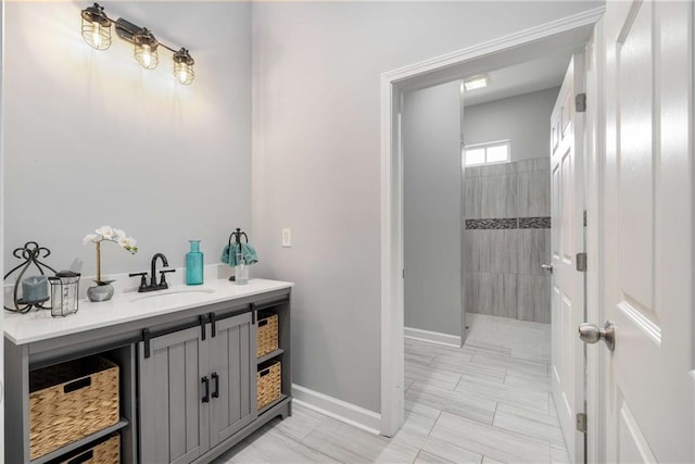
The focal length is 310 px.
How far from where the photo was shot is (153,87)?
190 cm

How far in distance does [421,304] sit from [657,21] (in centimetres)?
310

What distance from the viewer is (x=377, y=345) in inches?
73.5

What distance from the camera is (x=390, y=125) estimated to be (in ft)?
5.91

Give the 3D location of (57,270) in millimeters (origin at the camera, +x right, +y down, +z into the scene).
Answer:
(-1416, 185, 1512)

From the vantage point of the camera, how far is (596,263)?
4.24 ft

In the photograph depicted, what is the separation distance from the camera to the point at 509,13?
1481mm

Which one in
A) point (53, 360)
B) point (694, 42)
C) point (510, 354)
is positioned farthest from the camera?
point (510, 354)

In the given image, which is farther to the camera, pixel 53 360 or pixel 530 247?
pixel 530 247

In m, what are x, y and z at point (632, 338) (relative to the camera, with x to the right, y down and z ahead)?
(0.59, 0.22, 0.65)

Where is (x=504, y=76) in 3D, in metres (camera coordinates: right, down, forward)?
(1.92, -1.90, 3.80)

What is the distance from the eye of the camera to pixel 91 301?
1.51 m

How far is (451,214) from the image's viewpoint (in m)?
3.24

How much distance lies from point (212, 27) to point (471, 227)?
3.93 metres

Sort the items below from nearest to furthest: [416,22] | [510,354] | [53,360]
[53,360] < [416,22] < [510,354]

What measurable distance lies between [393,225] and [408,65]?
0.91m

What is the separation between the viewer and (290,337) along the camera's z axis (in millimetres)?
1990

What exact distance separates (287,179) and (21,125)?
1350mm

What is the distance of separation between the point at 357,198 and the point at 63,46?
1.69 metres

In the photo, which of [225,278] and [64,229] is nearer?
[64,229]

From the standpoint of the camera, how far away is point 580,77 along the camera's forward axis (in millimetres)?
1448

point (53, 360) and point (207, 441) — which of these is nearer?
point (53, 360)

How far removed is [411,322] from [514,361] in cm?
105
